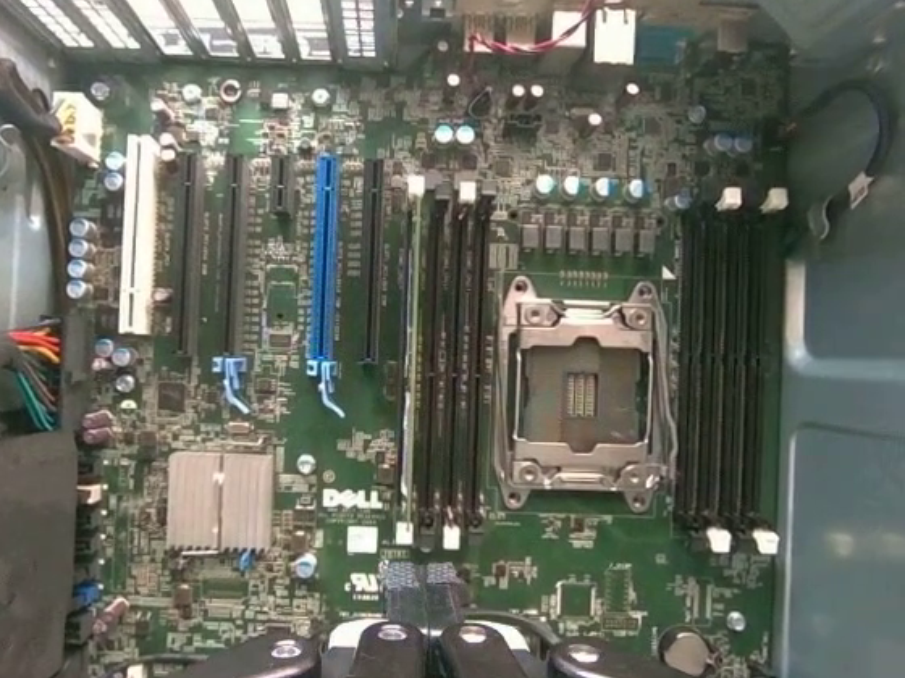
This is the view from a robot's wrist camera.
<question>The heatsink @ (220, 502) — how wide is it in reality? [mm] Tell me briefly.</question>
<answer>To fit around the heatsink @ (220, 502), the fingers should spread 46 mm.</answer>
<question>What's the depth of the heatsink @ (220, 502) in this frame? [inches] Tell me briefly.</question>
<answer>From where the picture was taken, the heatsink @ (220, 502) is about 11.0 in away.</answer>
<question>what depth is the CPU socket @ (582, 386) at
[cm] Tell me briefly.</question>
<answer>The estimated depth of the CPU socket @ (582, 386) from the camera is 28.7 cm.</answer>
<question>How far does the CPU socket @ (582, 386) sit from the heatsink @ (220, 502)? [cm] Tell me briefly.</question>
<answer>Between the heatsink @ (220, 502) and the CPU socket @ (582, 386), the distance is 17.0 cm.</answer>
